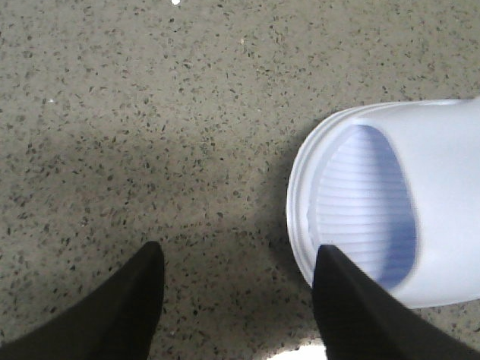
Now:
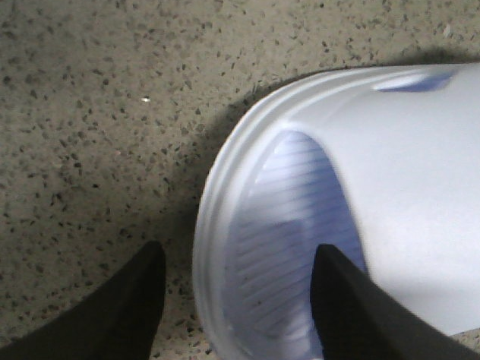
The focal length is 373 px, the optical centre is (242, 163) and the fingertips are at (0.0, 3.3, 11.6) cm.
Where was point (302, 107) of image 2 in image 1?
[367, 112]
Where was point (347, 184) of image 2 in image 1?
[402, 156]
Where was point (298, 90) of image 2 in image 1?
[363, 107]
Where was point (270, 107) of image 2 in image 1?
[344, 114]
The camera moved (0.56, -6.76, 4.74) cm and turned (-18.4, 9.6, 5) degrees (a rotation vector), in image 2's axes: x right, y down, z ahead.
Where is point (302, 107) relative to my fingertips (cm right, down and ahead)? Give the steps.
In image 1: (367, 112)
Lens distortion: small
Corrected for the turn = (367, 112) rotated by (18.4, -9.6, -5) degrees = (299, -25)
Disparity in y = -25 - 107 = -132 px
Pixels from centre = -25 - 163 = -188 px
Depth = (focal length × move down - pixels from centre × move ahead) / disparity = (373 × (-6.76) - (-188) × 4.74) / (-132) = (-2521.48 - (-891.12)) / (-132) = -1630.36 / (-132) = 12.4 cm
Right of the camera = (x - centre x) × depth / focal length = (302 - 242) × 12.4 / 373 = 2.0 cm
Down from the camera = (y - centre y) × depth / focal length = (107 - 163) × 12.4 / 373 = -1.9 cm
From the fingertips = (right, down, depth) - fingertips = (2.0, -1.9, 12.4) - (0.0, 3.3, 11.6) = (2.0, -5.2, 0.8) cm
Is that point where the fingertips would close? no
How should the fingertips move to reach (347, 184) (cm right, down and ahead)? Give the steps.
In image 1: (402, 156)
Lens distortion: small
Corrected for the turn = (402, 156) rotated by (18.4, -9.6, -5) degrees = (333, 23)
Disparity in y = 23 - 184 = -161 px
Pixels from centre = 23 - 163 = -140 px
Depth = (focal length × move down - pixels from centre × move ahead) / disparity = (373 × (-6.76) - (-140) × 4.74) / (-161) = (-2521.48 - (-663.6)) / (-161) = -1857.88 / (-161) = 11.5 cm
Right of the camera = (x - centre x) × depth / focal length = (347 - 242) × 11.5 / 373 = 3.2 cm
Down from the camera = (y - centre y) × depth / focal length = (184 - 163) × 11.5 / 373 = 0.6 cm
From the fingertips = (right, down, depth) - fingertips = (3.2, 0.6, 11.5) - (0.0, 3.3, 11.6) = (3.2, -2.7, -0.1) cm
Is that point where the fingertips would close? no
